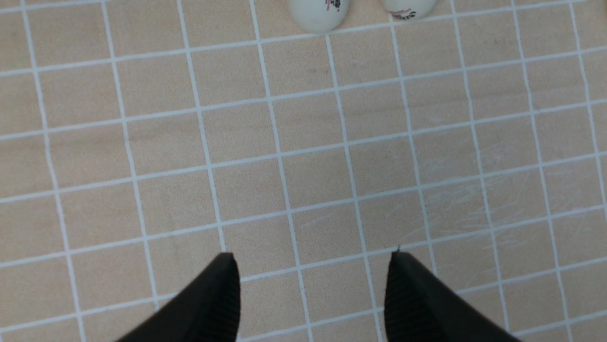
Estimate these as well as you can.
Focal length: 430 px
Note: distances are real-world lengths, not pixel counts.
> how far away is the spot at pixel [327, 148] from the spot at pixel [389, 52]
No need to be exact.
3 inches
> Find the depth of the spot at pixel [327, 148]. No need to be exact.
12 inches
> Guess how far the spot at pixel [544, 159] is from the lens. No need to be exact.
13 inches
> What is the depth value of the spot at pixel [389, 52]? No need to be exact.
12 inches
